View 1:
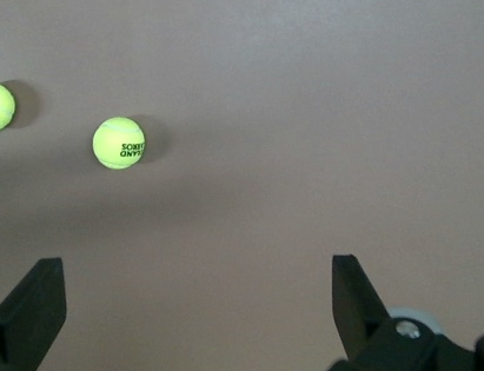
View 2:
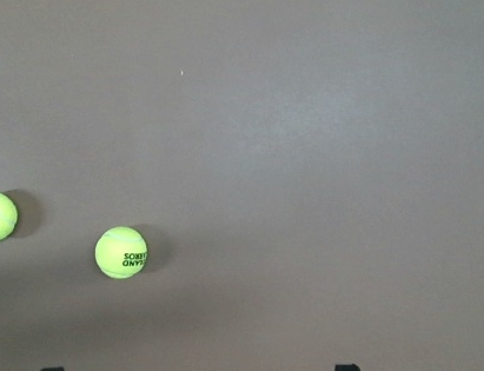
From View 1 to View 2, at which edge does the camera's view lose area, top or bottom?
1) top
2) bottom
2)
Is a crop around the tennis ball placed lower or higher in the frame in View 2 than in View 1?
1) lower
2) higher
1)
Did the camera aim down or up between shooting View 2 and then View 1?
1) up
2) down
2)
